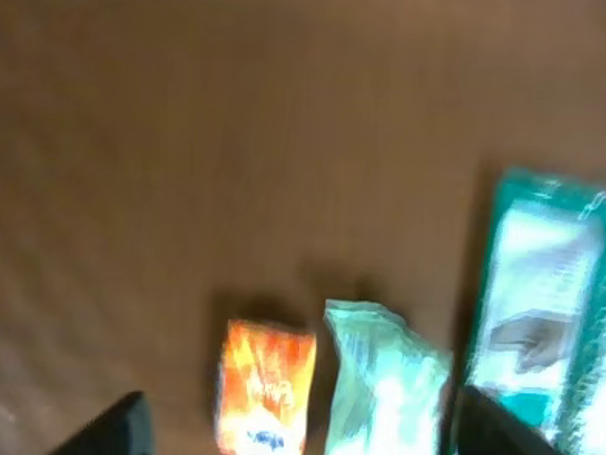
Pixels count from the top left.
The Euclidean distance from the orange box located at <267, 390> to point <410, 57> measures 220 mm.
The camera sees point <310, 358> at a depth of 283 mm.
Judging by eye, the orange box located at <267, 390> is 283 mm from the camera.
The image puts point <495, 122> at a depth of 318 mm.
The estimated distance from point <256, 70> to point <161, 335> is 173 mm.
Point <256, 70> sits 310 mm from the camera.
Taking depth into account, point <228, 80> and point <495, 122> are 169 mm apart.
